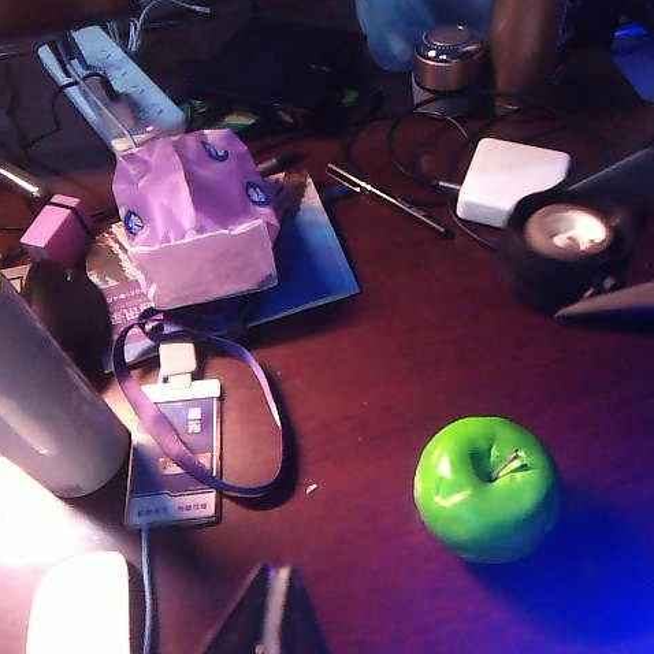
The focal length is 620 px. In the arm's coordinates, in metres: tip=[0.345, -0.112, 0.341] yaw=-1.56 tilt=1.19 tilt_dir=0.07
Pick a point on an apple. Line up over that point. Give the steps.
Apple: at (485, 479)
Spot straight below the gripper: below the picture
Error right in the picture ~ 0.056 m
Error up in the picture ~ 0.118 m
Picture right, in the arm's axes = (cos(yaw), sin(yaw)) = (cos(-1.56), sin(-1.56)) = (0.011, -1.000)
Picture up, in the arm's axes = (-sin(yaw), cos(yaw)) = (1.000, 0.011)
Move = error right * picture right + error up * picture up = 0.056 * (0.011, -1.000) + 0.118 * (1.000, 0.011) = (0.119, -0.055) m
Target = tip + move = (0.345, -0.112) + (0.119, -0.055) = (0.464, -0.167) m
Length of the move = sqrt(0.119**2 + (-0.055)**2) = 0.131 m
Lined up before moving (within 0.02 m)? 0.131 >= 0.02, so no
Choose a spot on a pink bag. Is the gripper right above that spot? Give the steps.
Pink bag: at (193, 196)
Spot straight below the gripper: below the picture
Error right in the picture ~ -0.125 m
Error up in the picture ~ 0.321 m
Picture right, in the arm's axes = (cos(yaw), sin(yaw)) = (cos(-1.56), sin(-1.56)) = (0.011, -1.000)
Picture up, in the arm's axes = (-sin(yaw), cos(yaw)) = (1.000, 0.011)
Move = error right * picture right + error up * picture up = -0.125 * (0.011, -1.000) + 0.321 * (1.000, 0.011) = (0.320, 0.129) m
Target = tip + move = (0.345, -0.112) + (0.320, 0.129) = (0.665, 0.017) m
Length of the move = sqrt(0.320**2 + 0.129**2) = 0.345 m
Lined up (within 0.02 m)? 0.345 >= 0.02, so no
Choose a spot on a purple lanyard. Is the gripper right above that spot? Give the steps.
Purple lanyard: at (151, 322)
Spot straight below the gripper: below the picture
Error right in the picture ~ -0.176 m
Error up in the picture ~ 0.272 m
Picture right, in the arm's axes = (cos(yaw), sin(yaw)) = (cos(-1.56), sin(-1.56)) = (0.011, -1.000)
Picture up, in the arm's axes = (-sin(yaw), cos(yaw)) = (1.000, 0.011)
Move = error right * picture right + error up * picture up = -0.176 * (0.011, -1.000) + 0.272 * (1.000, 0.011) = (0.270, 0.179) m
Target = tip + move = (0.345, -0.112) + (0.270, 0.179) = (0.615, 0.067) m
Length of the move = sqrt(0.270**2 + 0.179**2) = 0.324 m
Lined up (within 0.02 m)? 0.324 >= 0.02, so no
